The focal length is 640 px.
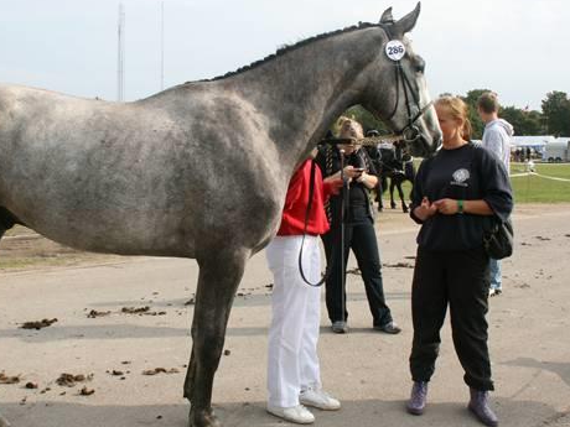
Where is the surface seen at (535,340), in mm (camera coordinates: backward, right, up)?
(-6517, 2405, -1227)

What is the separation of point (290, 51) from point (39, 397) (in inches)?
120

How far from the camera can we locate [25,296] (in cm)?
775

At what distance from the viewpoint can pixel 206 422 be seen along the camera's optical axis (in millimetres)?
3786

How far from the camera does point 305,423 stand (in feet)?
14.3

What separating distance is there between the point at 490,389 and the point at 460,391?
628mm

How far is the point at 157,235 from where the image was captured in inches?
144

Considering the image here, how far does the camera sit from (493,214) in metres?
4.41

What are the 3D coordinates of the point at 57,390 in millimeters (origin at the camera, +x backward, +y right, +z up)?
(-4743, -1718, -1342)

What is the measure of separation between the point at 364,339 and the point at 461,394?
1.51m

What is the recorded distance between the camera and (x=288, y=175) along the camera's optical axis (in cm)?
403

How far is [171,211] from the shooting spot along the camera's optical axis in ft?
11.9

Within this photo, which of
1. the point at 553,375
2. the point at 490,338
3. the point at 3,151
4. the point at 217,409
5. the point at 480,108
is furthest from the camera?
the point at 480,108

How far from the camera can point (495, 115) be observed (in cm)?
783

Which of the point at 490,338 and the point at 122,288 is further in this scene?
the point at 122,288

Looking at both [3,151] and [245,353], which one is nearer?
[3,151]

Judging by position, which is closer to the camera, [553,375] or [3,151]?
[3,151]

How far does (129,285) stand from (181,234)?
5.28m

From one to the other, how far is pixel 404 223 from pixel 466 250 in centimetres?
1258

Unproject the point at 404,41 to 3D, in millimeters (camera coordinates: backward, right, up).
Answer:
(-4184, 763, 1109)

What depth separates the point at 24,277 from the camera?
8.95 meters

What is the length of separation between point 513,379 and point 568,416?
2.40 feet

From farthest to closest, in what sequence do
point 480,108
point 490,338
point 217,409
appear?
1. point 480,108
2. point 490,338
3. point 217,409
